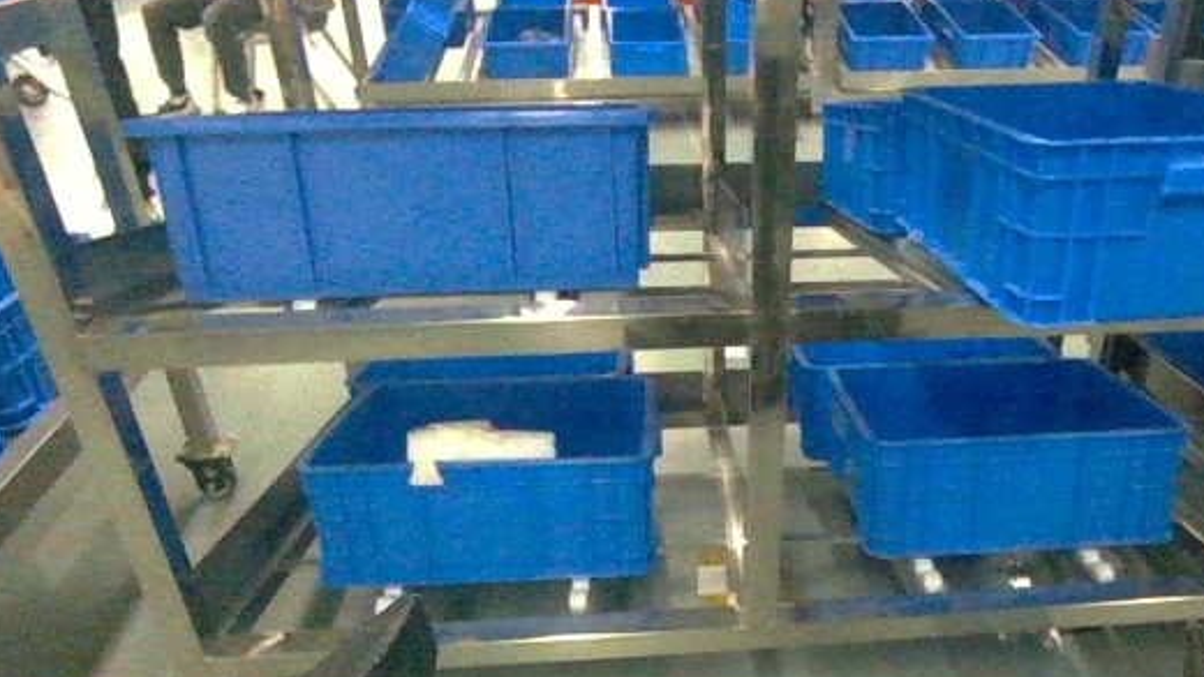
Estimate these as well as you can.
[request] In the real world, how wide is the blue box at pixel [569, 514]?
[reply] ~0.407m.
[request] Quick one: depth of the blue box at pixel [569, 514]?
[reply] ~1.141m.
